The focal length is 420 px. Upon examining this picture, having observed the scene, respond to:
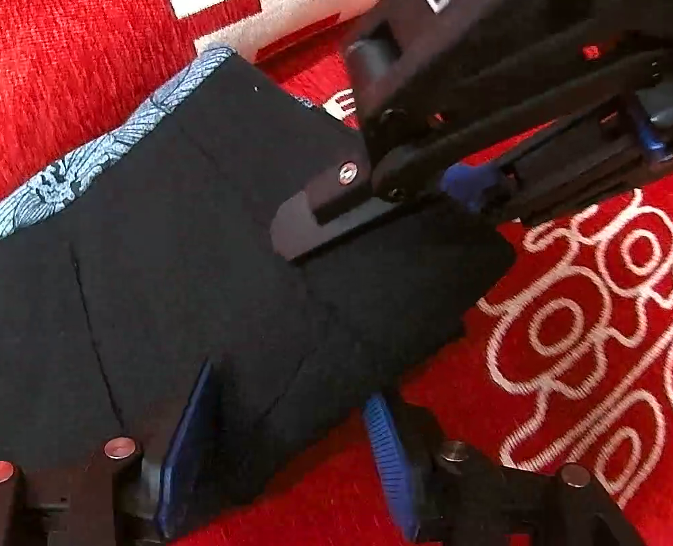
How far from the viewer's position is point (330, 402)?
112 mm

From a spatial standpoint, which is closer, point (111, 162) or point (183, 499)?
point (183, 499)

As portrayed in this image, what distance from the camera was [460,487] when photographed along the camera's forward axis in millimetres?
69

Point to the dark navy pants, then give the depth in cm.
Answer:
(164, 289), 14.5 cm

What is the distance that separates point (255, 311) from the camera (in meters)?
0.13

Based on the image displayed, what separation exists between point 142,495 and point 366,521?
122 millimetres

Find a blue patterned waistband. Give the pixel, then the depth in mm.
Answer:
[96, 161], 179 mm

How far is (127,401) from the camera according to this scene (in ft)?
0.44

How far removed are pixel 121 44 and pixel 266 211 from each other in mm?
157

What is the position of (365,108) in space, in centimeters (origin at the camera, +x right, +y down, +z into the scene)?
(0.6, -3.0, 7.1)

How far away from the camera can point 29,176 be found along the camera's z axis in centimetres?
20.4

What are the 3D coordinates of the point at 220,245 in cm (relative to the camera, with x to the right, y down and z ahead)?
(-4.1, -1.0, 14.5)

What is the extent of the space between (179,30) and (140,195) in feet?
0.40

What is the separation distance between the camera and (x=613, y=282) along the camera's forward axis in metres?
0.19

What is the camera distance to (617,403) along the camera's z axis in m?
0.17

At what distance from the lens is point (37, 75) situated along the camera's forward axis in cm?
17.5

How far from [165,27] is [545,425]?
0.30 m

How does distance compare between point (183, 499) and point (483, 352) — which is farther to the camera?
point (483, 352)

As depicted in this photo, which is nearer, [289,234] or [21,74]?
[289,234]
